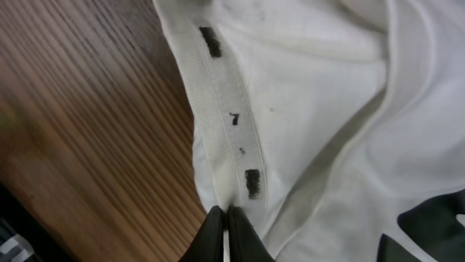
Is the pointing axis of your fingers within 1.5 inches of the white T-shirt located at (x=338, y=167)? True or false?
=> false
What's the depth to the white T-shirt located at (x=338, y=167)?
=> 5.4 inches
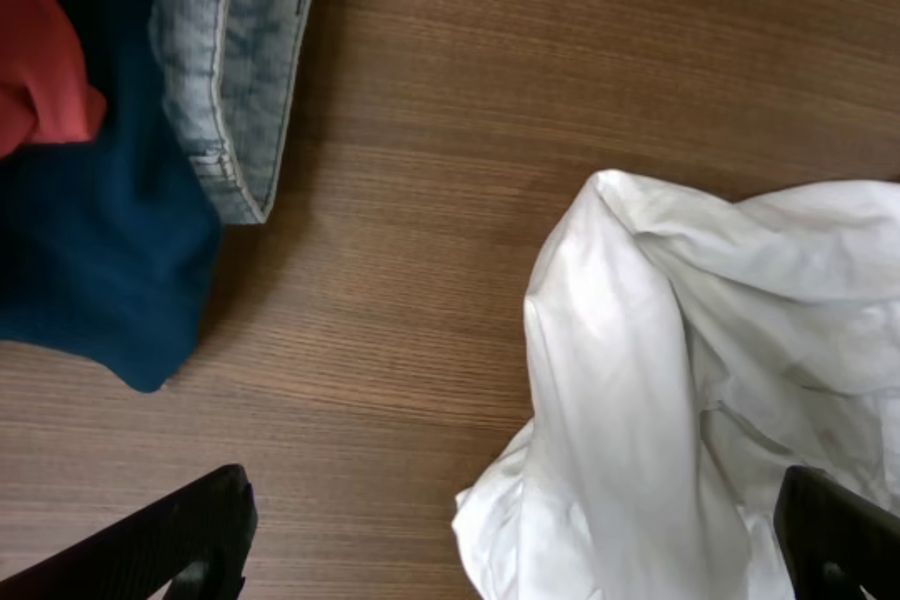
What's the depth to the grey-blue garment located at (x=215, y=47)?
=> 7.9 inches
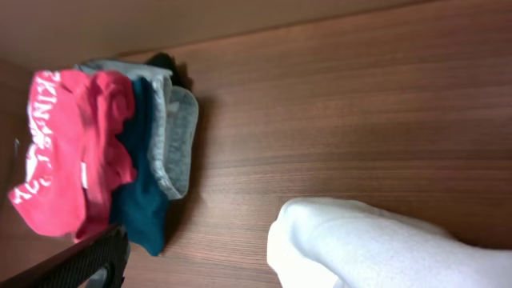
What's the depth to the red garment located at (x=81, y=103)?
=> 12.9 inches
